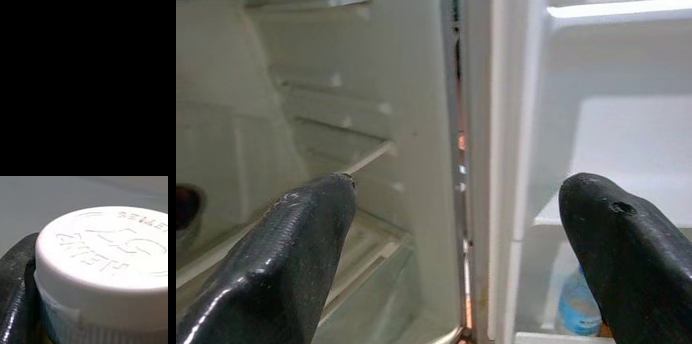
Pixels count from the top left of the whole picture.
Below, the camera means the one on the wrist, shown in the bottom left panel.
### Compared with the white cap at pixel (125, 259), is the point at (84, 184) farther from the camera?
yes

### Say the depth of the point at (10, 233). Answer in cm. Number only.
26.5

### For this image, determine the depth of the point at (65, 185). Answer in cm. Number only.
23.5

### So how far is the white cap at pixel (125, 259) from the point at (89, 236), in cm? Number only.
1.2

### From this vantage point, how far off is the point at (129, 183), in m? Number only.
0.214

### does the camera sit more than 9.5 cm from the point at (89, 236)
no

